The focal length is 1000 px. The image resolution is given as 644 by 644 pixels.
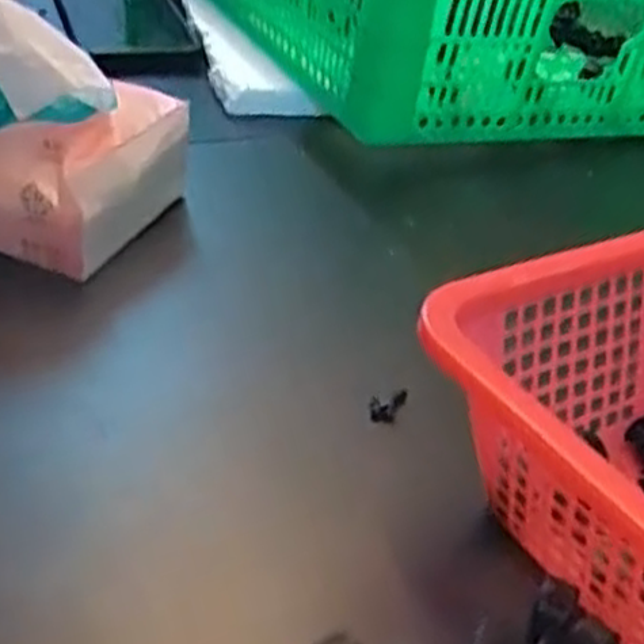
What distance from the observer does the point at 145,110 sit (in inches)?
17.44

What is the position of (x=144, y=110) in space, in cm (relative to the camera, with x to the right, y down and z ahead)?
(-8.0, -9.5, 44.1)

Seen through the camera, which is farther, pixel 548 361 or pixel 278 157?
pixel 278 157

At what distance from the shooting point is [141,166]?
0.437m

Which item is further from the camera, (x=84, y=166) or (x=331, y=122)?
(x=331, y=122)

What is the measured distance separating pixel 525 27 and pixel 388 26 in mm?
86

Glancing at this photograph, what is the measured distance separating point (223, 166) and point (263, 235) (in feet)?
0.183

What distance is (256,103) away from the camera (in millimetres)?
578

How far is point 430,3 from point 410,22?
1.4 cm

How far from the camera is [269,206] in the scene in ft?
1.642

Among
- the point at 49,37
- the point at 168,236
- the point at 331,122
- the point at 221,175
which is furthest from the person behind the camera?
the point at 331,122

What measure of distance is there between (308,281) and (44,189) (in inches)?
5.32

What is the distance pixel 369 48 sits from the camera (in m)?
0.518

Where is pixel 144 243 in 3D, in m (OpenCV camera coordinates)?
(-0.082, -0.036, 0.455)

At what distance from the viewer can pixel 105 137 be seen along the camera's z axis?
425mm

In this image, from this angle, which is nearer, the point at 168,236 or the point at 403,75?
the point at 168,236

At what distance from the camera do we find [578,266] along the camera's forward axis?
0.338m

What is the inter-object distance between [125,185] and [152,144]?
0.092 ft

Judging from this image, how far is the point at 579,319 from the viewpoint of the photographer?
1.146 ft

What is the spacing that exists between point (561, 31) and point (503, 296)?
16.57 inches

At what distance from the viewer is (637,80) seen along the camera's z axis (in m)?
0.599

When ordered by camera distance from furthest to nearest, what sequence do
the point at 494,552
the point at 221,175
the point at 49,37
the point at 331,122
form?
the point at 331,122 > the point at 221,175 > the point at 49,37 > the point at 494,552

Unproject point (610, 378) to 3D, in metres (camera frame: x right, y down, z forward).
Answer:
(0.106, 0.021, 0.369)
